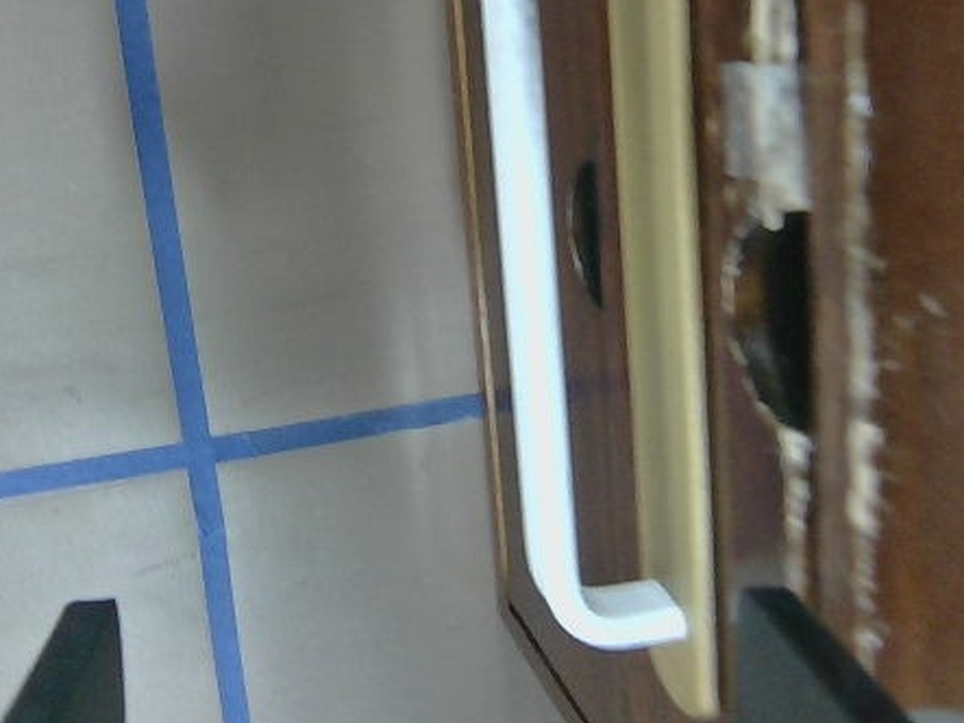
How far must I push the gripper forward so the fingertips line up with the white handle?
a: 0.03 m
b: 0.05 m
b
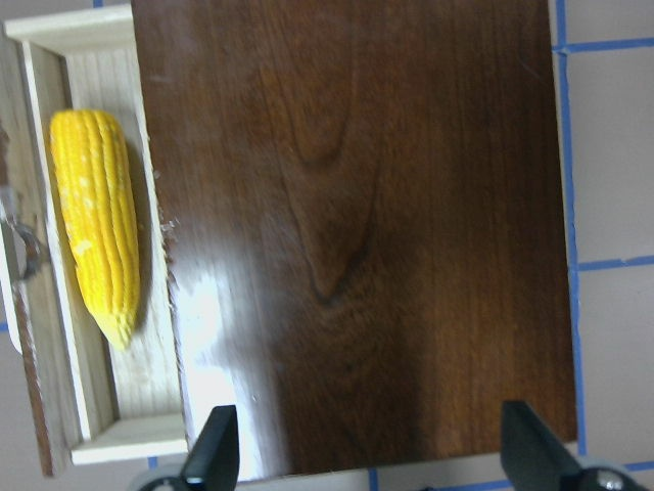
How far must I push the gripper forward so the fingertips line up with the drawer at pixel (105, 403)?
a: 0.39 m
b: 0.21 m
b
